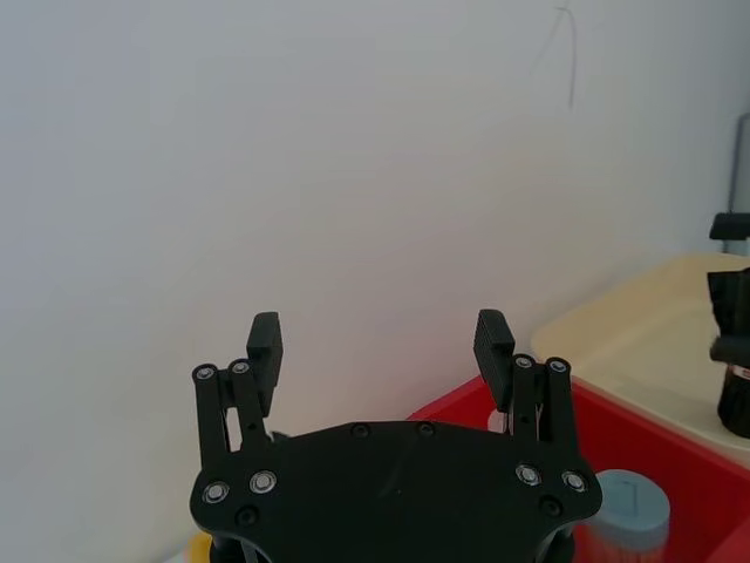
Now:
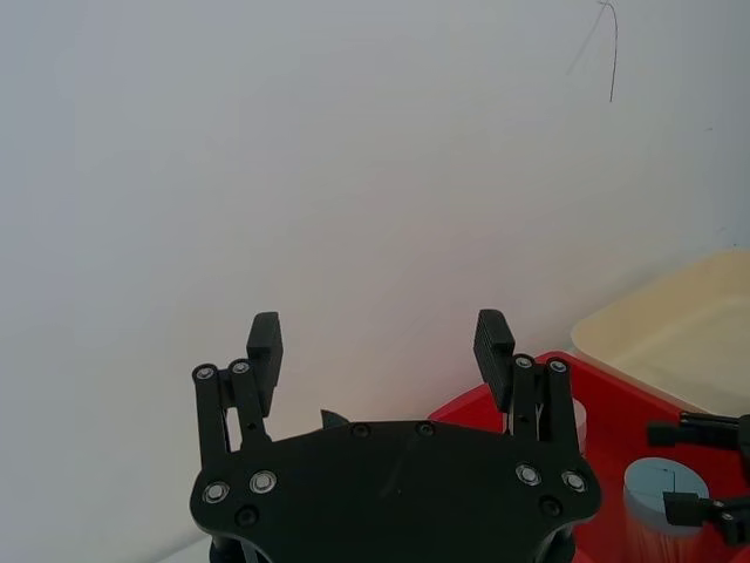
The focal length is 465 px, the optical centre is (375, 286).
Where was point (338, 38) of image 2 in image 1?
[288, 30]
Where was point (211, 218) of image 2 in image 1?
[150, 220]
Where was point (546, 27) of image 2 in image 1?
[506, 28]
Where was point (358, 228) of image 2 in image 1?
[312, 231]
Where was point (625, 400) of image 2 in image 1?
[586, 408]
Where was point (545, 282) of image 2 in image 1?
[507, 287]
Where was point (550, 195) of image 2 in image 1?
[511, 198]
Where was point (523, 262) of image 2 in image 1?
[485, 266]
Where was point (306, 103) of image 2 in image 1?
[254, 98]
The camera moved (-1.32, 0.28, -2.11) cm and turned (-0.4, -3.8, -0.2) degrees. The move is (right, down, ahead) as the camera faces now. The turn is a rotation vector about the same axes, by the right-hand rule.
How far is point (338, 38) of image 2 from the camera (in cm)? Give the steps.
In image 1: (288, 30)
Lens distortion: small
Corrected for the turn = (288, 30) rotated by (0.4, 3.8, 0.2) degrees = (320, 28)
Disparity in x = 320 - 338 = -18 px
Pixels from centre = 320 - 375 = -55 px
Depth = (focal length * move right - pixels from centre * move ahead) / disparity = (465 * (-1.32) - (-55) * (-2.11)) / (-18) = (-613.8 - 116.05) / (-18) = -729.85 / (-18) = 40.5 cm
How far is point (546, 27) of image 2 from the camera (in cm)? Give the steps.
In image 1: (506, 28)
Lens distortion: small
Corrected for the turn = (506, 28) rotated by (0.4, 3.8, 0.2) degrees = (542, 19)
Disparity in y = 19 - 27 = -8 px, too small to triangulate
Estimated depth: about 50.0 cm
